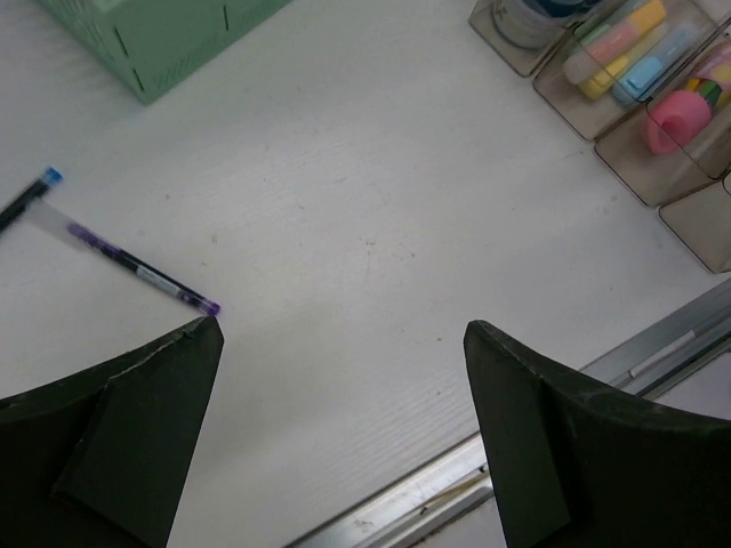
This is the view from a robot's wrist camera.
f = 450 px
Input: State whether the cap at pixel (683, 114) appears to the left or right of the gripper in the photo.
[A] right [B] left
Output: A
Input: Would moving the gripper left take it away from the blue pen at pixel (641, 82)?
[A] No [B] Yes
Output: B
